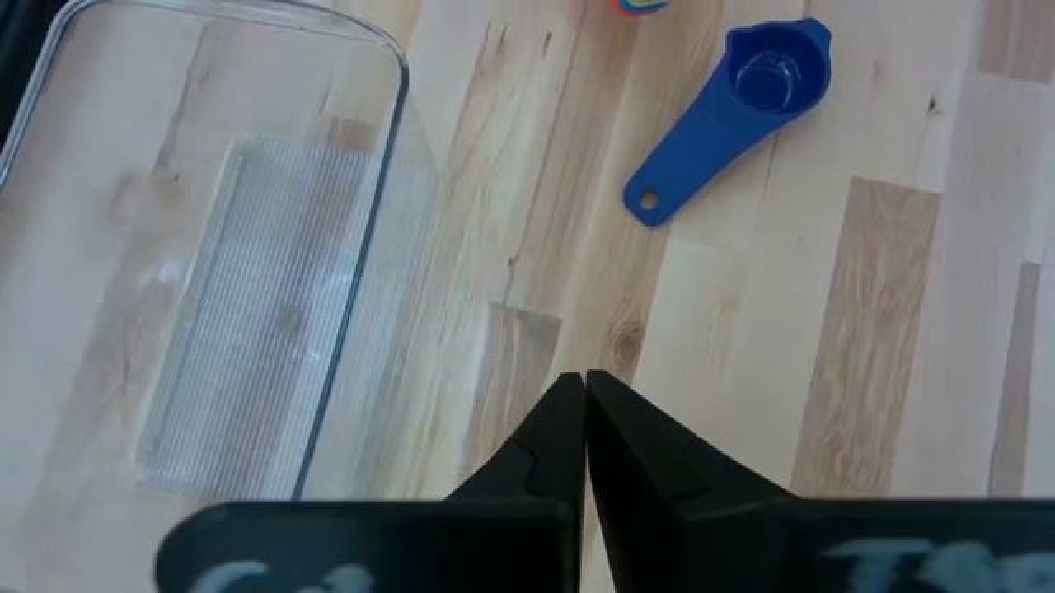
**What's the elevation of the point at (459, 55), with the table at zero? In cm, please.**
It's 0.0 cm up.

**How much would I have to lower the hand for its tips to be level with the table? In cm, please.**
I'd estimate 17.2 cm.

